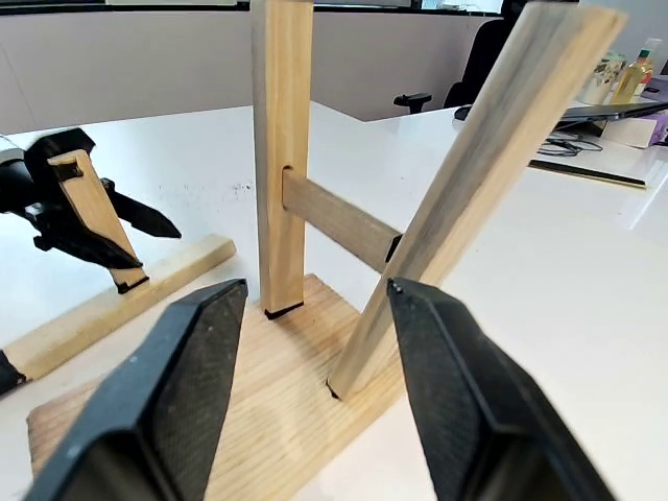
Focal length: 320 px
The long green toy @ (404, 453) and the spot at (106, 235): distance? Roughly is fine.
Not in the image
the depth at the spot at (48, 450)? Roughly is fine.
~186 mm
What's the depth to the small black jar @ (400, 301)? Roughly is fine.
No small black jar in this image
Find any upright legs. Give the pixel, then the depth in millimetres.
(282, 157), 213 mm
